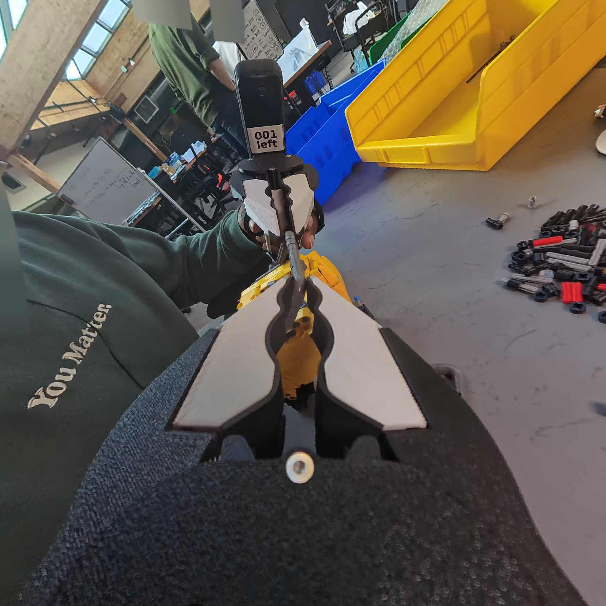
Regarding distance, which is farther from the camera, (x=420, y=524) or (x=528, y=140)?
(x=528, y=140)

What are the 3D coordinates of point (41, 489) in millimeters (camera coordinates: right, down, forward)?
(-191, 136, 186)

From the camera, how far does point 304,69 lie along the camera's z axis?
2.208m

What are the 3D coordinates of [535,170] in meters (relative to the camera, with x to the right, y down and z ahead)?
(0.227, -0.130, 0.249)

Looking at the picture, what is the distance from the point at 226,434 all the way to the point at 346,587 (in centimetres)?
3.7

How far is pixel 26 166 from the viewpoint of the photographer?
433.8cm

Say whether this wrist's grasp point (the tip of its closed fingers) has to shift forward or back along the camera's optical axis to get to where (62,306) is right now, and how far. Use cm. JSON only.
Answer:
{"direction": "forward", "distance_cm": 11.4}

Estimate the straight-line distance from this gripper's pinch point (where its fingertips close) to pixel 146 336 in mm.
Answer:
257

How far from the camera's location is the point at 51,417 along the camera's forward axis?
0.206 meters

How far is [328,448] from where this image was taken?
0.204 metres

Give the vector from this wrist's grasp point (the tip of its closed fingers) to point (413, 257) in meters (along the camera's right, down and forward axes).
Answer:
(0.121, -0.035, 0.124)

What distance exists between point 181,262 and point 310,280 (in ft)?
1.336

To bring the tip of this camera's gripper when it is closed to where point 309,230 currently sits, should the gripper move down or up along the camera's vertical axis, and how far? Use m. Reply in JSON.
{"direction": "up", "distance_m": 0.069}

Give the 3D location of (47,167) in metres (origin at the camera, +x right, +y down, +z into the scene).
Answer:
(-4.989, -2.651, 4.971)

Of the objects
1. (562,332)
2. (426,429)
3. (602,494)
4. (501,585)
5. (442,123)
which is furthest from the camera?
(442,123)

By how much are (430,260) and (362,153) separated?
0.243 metres

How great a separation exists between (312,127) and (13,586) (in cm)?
79.6

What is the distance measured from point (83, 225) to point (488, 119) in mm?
502

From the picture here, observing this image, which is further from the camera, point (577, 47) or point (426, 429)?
point (577, 47)

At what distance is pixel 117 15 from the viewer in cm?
489.1

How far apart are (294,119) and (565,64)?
3097mm

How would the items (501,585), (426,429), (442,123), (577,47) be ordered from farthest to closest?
1. (442,123)
2. (577,47)
3. (426,429)
4. (501,585)

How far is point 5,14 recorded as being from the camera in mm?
3720

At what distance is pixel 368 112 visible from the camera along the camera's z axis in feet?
1.281

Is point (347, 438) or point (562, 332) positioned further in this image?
point (562, 332)

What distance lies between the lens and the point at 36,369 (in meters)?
0.218

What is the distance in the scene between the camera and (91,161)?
8.222 feet
